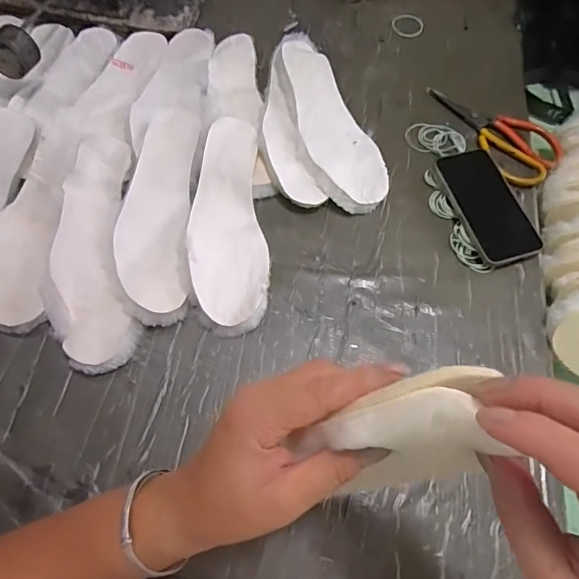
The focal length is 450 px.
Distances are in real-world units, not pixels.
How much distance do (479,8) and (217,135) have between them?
0.49m

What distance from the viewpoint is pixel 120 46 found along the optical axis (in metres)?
0.64

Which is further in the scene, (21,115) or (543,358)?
(21,115)

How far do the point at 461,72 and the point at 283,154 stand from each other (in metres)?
0.32

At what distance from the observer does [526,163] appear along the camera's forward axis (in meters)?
0.58

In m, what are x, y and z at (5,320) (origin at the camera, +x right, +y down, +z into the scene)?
(-0.291, 0.031, 0.461)

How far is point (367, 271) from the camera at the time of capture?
1.708 ft

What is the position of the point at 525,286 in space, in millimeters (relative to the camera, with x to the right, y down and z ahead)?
(269, -4, 513)

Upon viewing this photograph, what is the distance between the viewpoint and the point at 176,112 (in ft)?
1.91

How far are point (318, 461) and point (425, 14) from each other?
740 mm

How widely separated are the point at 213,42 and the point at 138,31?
12.2 cm

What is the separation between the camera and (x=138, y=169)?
1.738ft

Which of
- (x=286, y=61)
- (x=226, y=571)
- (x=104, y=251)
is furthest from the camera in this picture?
(x=286, y=61)

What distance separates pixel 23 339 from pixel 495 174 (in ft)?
1.89

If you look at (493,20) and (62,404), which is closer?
(62,404)

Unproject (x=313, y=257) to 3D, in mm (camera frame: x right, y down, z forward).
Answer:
(29, -38, 527)

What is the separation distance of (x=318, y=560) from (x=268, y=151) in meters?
0.44

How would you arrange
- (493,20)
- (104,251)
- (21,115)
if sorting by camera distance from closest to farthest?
(104,251) → (21,115) → (493,20)

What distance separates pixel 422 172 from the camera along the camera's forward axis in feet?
1.91

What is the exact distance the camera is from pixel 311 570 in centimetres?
39.4

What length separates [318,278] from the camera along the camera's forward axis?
1.693 ft

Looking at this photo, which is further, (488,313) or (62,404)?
(488,313)

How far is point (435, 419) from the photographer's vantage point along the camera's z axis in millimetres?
198
